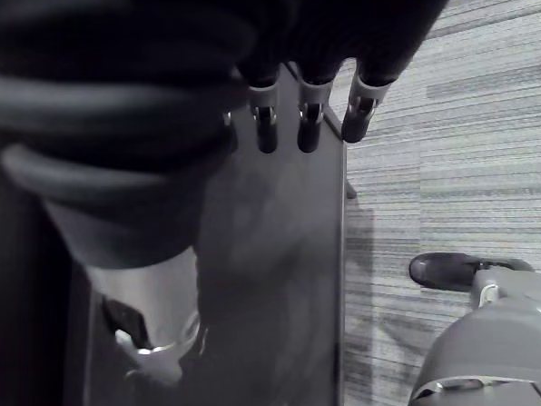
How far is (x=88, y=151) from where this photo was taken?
0.050 meters

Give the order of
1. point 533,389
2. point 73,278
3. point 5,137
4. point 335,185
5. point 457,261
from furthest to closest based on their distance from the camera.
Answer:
point 457,261, point 335,185, point 533,389, point 73,278, point 5,137

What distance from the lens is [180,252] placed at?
0.076 metres

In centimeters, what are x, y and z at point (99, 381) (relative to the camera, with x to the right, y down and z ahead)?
(-6.7, 7.0, 10.3)

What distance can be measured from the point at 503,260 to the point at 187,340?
2.115 ft

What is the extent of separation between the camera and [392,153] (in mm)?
661

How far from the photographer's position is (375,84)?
0.374 ft

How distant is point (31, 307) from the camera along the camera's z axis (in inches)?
3.43

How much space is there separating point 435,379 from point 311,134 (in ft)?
0.556

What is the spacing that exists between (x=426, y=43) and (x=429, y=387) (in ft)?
2.480

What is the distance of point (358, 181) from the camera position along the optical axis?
690 mm

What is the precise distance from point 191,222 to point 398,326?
2.152 ft

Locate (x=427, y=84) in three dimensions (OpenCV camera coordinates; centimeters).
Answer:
(36.1, -27.4, 65.0)

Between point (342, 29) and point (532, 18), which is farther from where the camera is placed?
point (532, 18)

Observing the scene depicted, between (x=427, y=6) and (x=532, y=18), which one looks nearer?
(x=427, y=6)

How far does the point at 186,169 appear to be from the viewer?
6.1cm

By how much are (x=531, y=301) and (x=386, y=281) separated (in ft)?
1.305

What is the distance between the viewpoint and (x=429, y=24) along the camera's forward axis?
7.7cm

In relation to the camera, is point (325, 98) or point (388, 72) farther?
point (325, 98)

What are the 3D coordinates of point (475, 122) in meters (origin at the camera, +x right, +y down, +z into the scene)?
(0.431, -0.170, 0.588)

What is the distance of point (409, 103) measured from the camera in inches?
26.04

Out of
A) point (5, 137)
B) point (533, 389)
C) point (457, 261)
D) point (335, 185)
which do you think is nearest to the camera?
point (5, 137)

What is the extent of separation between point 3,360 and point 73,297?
0.025 meters
